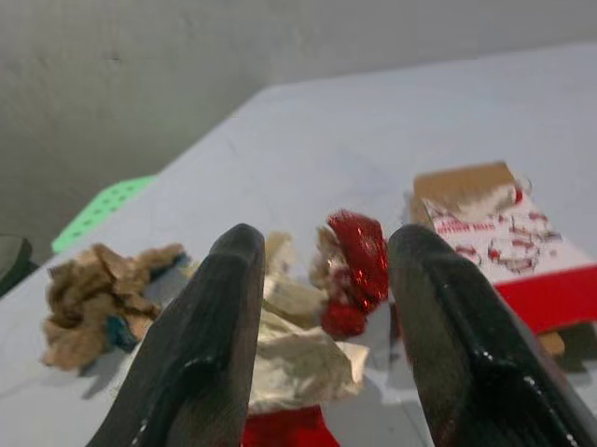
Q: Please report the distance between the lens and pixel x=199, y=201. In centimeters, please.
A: 38.3
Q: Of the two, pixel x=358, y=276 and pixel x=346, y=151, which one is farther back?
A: pixel x=346, y=151
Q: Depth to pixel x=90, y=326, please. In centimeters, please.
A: 22.0
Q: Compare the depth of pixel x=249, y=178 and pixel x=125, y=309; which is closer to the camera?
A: pixel x=125, y=309
